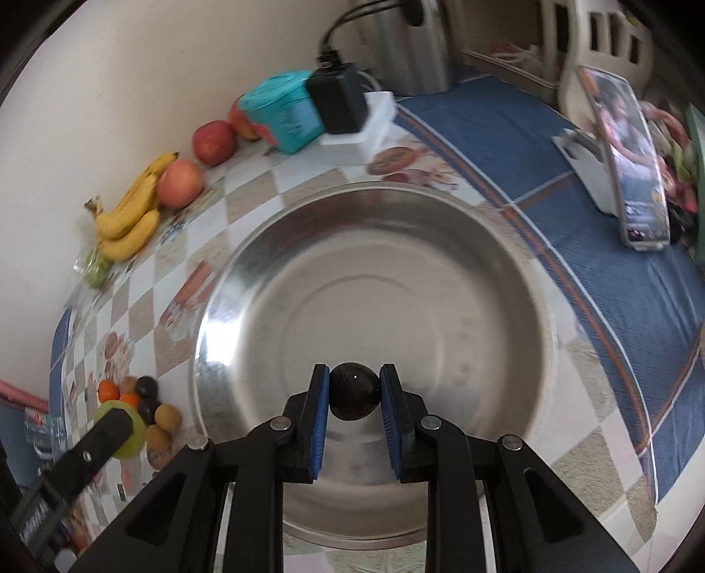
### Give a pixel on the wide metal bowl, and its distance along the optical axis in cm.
440,247, 17.8 centimeters

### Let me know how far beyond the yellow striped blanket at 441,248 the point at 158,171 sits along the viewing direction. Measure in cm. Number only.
not in view

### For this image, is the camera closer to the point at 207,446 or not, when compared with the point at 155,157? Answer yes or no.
yes

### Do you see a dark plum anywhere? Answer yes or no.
yes

